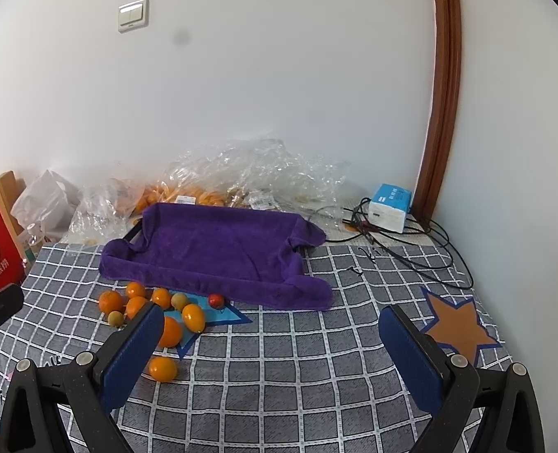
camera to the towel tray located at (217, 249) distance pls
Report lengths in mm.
It's roughly 455mm from the lens.

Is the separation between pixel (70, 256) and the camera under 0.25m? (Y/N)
N

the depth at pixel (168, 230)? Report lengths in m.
Roughly 0.497m from the viewpoint.

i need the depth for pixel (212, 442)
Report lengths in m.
Depth: 0.185m.

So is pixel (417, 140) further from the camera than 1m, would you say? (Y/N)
N

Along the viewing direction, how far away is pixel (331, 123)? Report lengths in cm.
It's about 58.2cm away.

